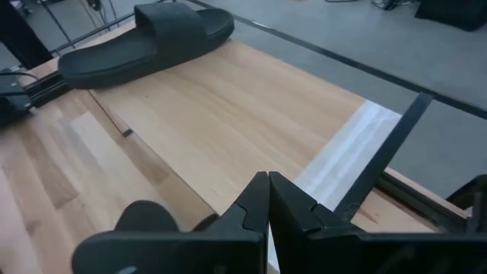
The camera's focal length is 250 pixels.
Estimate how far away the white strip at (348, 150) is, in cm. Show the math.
Actual size ≈ 3.8 cm
Edges: (332, 137), (366, 164)
Size in pixels = √((366 − 332)² + (164 − 137)²) = 43 px
Depth = focal length × actual size ÷ size in pixels = 250 × 3.8 ÷ 43 = 22.1 cm
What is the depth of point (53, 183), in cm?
42.0
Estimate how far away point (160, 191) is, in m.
0.39
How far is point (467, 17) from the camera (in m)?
1.97
